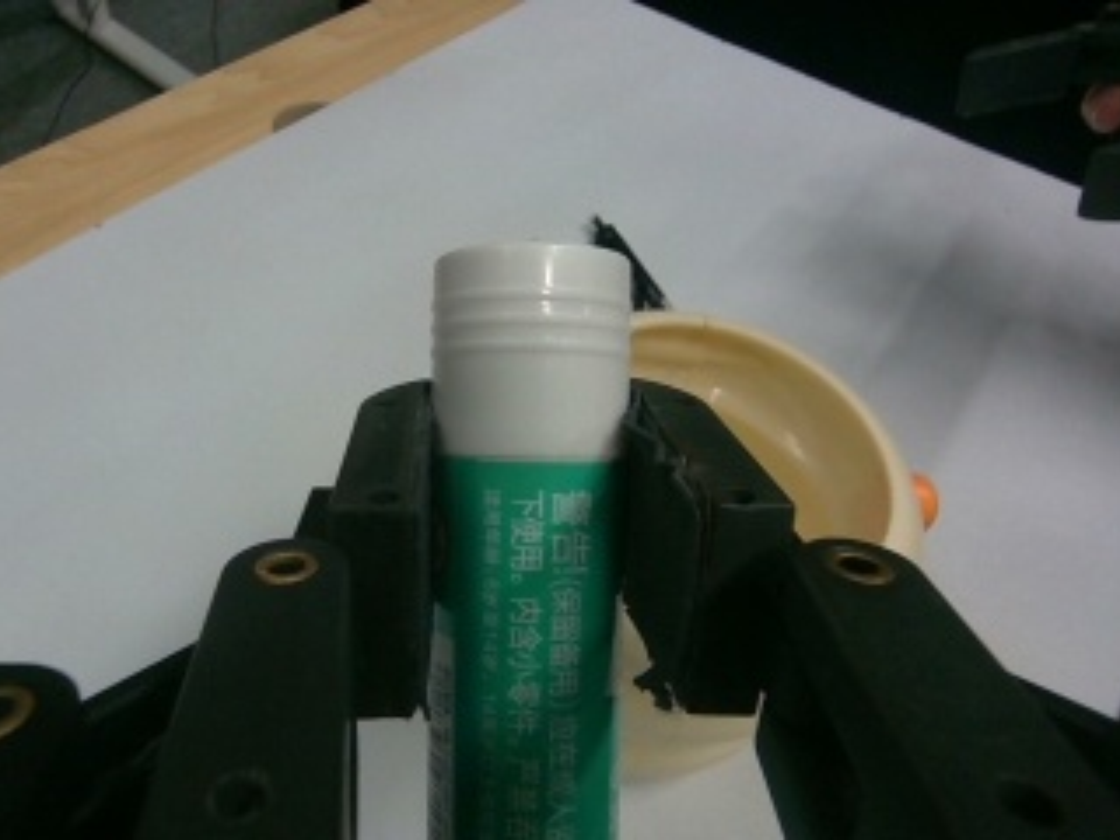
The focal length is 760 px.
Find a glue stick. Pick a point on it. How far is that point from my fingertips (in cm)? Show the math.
Where the fingertips would meet: at (519, 471), depth ≈ 11.4 cm
Glue stick: at (530, 299), depth ≈ 8.4 cm
Ahead = object depth - fingertip depth = 8.4 - 11.4 = -3.0 cm
Right of the fingertips ≈ -0.1 cm
Down from the fingertips ≈ -2.1 cm
Total distance = √(ahead² + right² + down²) = √((-3.0)² + (-0.1)² + (-2.1)²) = 3.7 cm
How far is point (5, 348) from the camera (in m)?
0.295
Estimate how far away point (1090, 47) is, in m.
0.297
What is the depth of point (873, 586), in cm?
6.8
